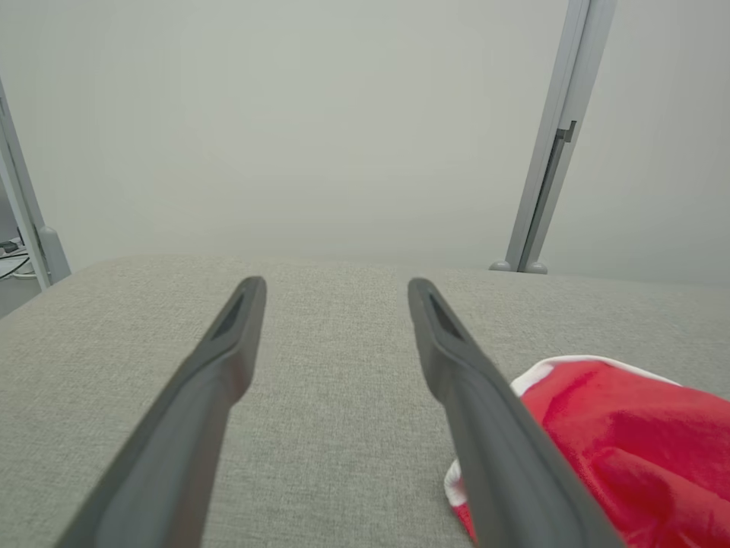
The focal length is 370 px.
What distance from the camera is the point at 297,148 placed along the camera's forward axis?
652 millimetres

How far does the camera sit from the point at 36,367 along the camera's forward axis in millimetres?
266

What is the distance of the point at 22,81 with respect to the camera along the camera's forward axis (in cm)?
61.6

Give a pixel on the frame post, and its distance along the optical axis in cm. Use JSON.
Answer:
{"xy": [550, 153], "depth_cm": 64.6}

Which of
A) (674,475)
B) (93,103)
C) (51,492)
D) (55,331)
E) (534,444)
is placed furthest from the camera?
(93,103)

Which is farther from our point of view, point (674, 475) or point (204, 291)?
point (204, 291)

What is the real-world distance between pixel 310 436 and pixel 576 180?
2.116ft

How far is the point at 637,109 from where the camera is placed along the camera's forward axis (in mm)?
596

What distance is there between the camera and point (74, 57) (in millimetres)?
593

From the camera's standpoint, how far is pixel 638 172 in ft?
2.116

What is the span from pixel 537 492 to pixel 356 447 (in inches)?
7.09

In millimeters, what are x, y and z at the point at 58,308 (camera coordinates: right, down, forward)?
(-293, 33, 339)

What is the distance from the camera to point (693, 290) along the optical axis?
1.390ft

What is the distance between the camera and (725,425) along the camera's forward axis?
0.580ft

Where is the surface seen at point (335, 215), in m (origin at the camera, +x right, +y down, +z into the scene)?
(-0.055, -0.114, 0.709)

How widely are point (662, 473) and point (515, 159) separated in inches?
22.37

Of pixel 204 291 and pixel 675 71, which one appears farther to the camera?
pixel 675 71

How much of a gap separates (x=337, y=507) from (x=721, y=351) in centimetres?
33.6
